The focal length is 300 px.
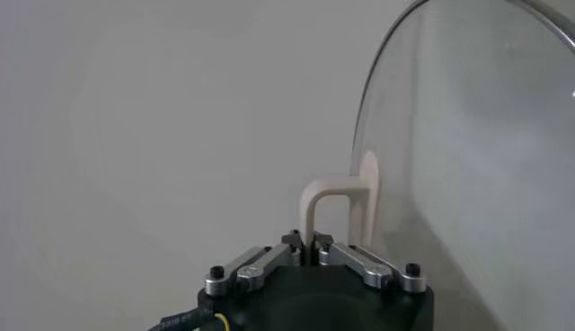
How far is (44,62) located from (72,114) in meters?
0.104

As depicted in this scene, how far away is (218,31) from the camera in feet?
1.716

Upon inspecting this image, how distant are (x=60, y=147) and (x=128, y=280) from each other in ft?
1.168

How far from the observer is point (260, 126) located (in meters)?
0.581

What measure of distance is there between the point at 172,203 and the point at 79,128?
240 millimetres

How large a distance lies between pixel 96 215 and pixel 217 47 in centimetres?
47.6

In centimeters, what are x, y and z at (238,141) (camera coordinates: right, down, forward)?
(-10.4, -5.3, 59.4)

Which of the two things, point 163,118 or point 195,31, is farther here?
point 163,118

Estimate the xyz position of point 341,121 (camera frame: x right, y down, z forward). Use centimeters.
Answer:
(9.9, -8.9, 57.0)

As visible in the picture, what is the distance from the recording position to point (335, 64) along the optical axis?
1.750 ft

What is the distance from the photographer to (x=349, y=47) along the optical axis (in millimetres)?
522

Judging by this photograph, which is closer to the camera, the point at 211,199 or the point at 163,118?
the point at 163,118

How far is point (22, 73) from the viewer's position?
0.571m

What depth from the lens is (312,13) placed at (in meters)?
0.506

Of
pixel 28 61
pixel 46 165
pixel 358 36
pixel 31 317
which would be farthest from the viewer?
pixel 31 317

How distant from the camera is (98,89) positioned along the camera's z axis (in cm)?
57.2

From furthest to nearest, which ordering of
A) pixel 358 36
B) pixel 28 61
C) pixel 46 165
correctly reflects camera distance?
pixel 46 165
pixel 28 61
pixel 358 36

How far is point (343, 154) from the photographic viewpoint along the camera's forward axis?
59.3 cm

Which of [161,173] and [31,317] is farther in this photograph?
[31,317]

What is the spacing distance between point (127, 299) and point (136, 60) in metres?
0.597

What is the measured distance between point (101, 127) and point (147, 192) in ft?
0.527

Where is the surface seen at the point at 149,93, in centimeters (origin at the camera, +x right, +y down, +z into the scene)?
(-27.3, -14.4, 56.9)

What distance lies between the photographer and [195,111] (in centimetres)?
57.7
